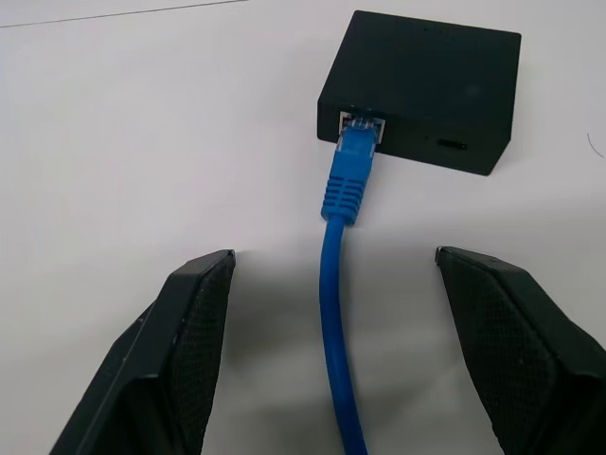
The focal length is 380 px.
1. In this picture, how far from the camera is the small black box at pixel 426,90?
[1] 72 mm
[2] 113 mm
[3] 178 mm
2
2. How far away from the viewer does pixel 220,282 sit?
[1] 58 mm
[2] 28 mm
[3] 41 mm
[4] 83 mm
4
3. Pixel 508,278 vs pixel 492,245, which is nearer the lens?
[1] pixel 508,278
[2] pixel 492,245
1
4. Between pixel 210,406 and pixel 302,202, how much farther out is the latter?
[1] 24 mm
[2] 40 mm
2
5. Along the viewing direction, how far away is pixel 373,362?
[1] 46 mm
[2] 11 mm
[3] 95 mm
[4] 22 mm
3
